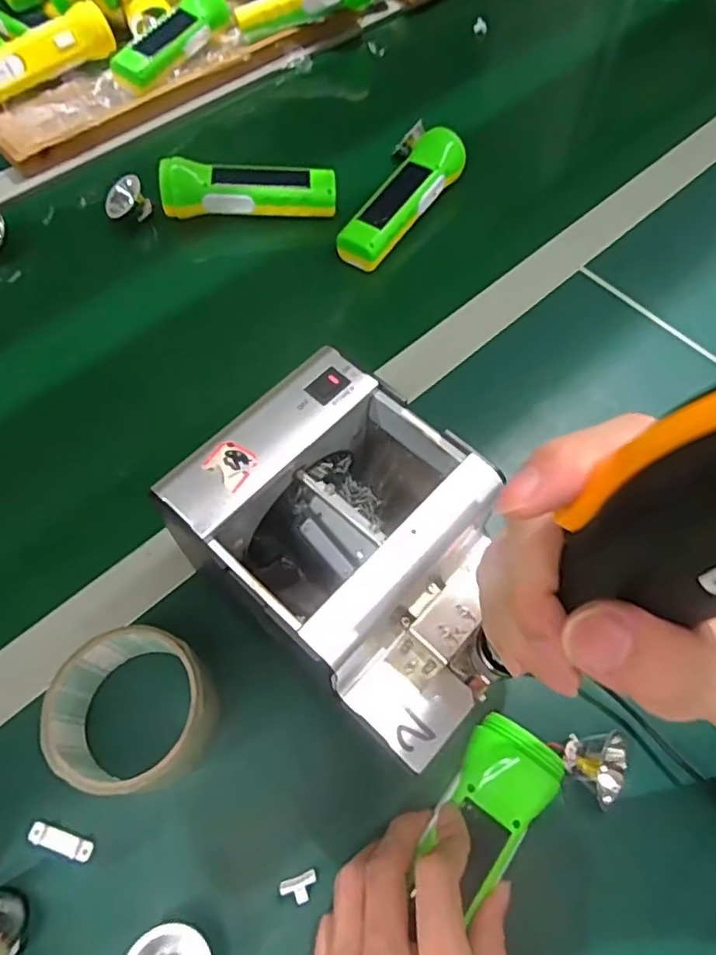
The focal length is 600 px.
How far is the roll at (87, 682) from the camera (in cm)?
35.0
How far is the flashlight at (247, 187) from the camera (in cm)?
57.6
